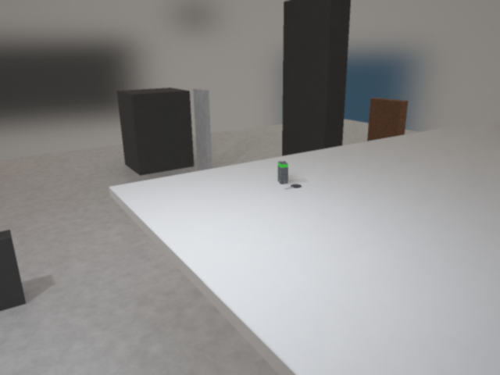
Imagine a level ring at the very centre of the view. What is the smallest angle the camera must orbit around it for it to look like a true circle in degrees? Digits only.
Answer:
72
